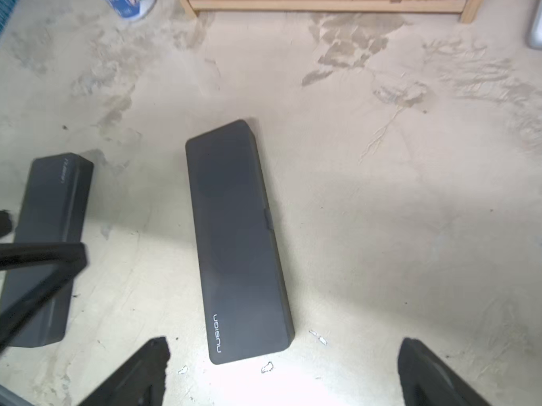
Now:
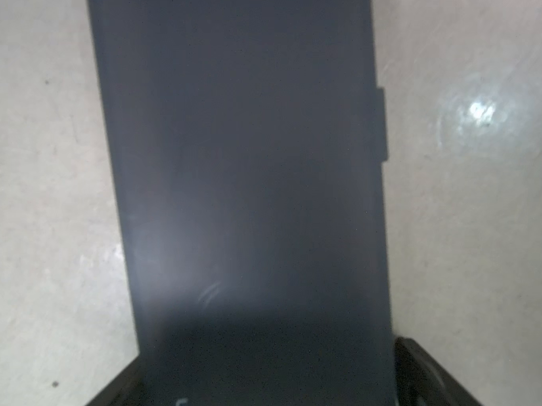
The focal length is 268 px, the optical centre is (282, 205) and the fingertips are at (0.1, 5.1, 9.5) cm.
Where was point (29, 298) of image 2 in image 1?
[170, 302]
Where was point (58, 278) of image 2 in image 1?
[180, 293]
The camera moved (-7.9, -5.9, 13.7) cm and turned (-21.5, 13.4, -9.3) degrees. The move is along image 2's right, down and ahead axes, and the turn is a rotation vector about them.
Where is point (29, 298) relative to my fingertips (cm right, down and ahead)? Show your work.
Match in image 1: (170, 302)
Lens distortion: small
Without the rotation = (170, 302) rotated by (21.5, -13.4, 9.3) degrees = (87, 177)
Parallax in y = 177 - 298 = -121 px
Pixels from centre = 177 - 205 = -28 px
Depth = (focal length × move down - pixels from centre × move ahead) / parallax = (268 × (-5.9) - (-28) × 13.7) / (-121) = (-1581.2 - (-383.6)) / (-121) = -1197.6 / (-121) = 9.9 cm
Right of the camera ≈ -9.4 cm
Down from the camera ≈ 3.2 cm
From the fingertips = (right, down, depth) - fingertips = (-9.4, 3.2, 9.9) - (0.1, 5.1, 9.5) = (-9.5, -1.9, 0.4) cm
Between the fingers? no
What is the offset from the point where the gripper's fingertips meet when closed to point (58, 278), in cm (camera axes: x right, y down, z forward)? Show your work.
Match in image 1: (180, 293)
Lens distortion: small, but non-square pixels can throw off triangulation
Estimated depth ≈ 9.1 cm
Right of the camera ≈ -7.7 cm
Down from the camera ≈ 2.3 cm
From the fingertips = (right, down, depth) - fingertips = (-7.7, 2.3, 9.1) - (0.1, 5.1, 9.5) = (-7.8, -2.8, -0.4) cm
Between the fingers? no
